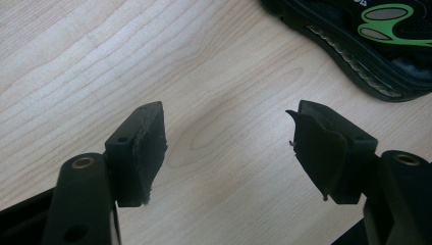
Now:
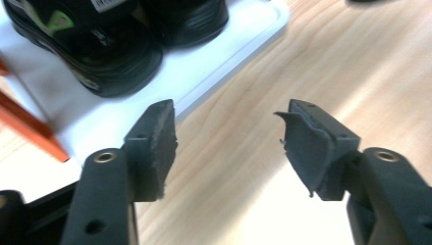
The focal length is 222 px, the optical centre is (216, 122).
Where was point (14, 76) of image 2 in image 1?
out of view
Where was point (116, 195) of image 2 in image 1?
on the gripper
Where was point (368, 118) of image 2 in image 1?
out of view
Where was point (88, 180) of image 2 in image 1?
on the gripper
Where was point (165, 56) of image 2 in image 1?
out of view
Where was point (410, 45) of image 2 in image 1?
out of view
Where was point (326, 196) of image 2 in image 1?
on the gripper
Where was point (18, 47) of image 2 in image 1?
out of view
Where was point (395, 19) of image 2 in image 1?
out of view
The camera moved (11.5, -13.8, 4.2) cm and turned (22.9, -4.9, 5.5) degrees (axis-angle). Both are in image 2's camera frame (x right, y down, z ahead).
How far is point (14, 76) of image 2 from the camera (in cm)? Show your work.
In image 1: out of view, so can't triangulate
Estimated depth ≈ 20.4 cm
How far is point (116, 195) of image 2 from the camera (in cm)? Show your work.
In image 1: it moves with the camera, so can't triangulate
Estimated depth ≈ 5.7 cm
